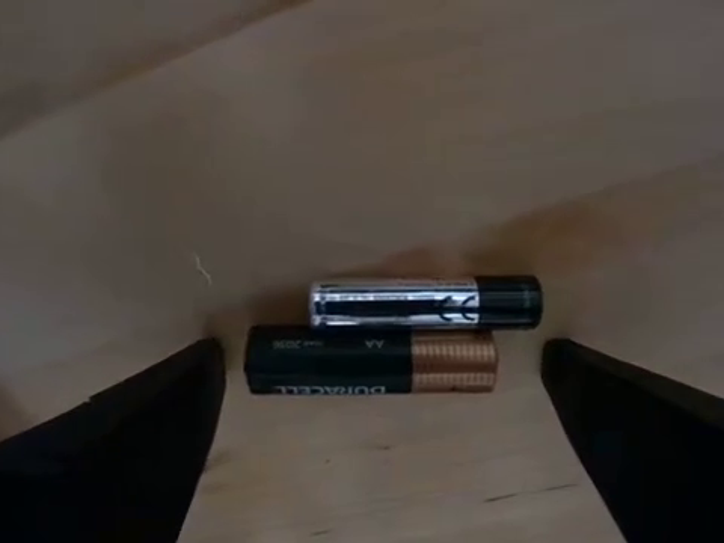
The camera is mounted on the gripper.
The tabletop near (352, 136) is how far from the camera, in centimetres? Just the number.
7.7
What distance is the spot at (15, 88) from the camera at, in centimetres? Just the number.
7.3
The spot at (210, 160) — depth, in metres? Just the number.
0.079
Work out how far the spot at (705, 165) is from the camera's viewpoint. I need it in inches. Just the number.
3.1
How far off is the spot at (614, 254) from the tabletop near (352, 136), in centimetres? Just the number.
5.1
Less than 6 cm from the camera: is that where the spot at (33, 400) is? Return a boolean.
false
